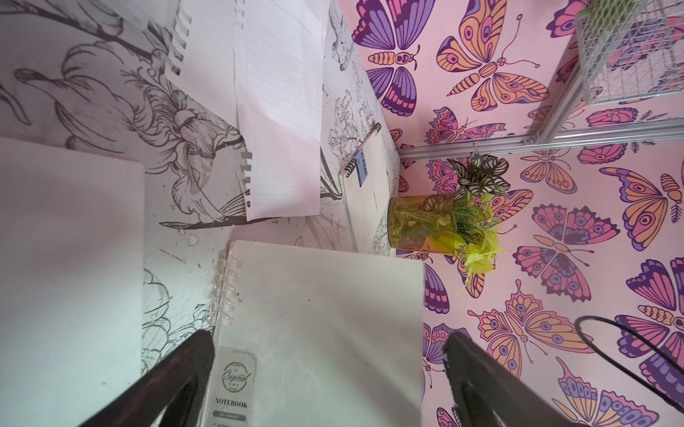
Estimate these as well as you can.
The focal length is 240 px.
Input: From this vantage point, how far off is pixel <526, 193>? Give it in cm. Just the number.
Output: 68.6
Input: Please report the distance between the lens and pixel <212, 217>. Give it in cm. Just the number.
Output: 17.6
Input: If I'm looking through this camera, how far away is pixel <429, 337>? Give it in cm. Just the number.
Output: 70.4
Input: Let me check the distance from pixel <526, 193> to pixel <571, 288>. Give it in cm. Just the number.
Output: 24.8
Input: How far away does pixel <549, 30> sit from the point where this was shot? Give it in cm. Just the number.
Output: 42.1
